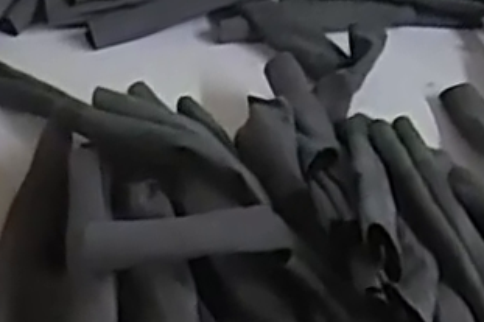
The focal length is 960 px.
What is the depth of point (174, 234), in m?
0.565
